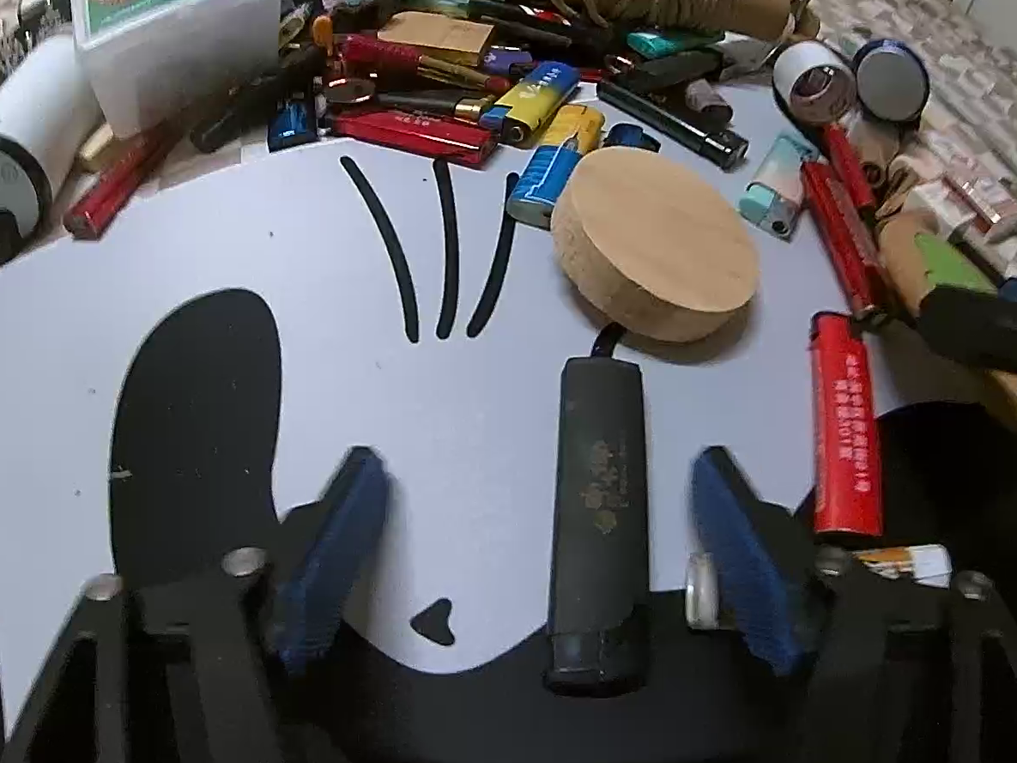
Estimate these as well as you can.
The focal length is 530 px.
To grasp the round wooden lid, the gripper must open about 0.061 m.
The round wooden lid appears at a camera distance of 0.145 m.
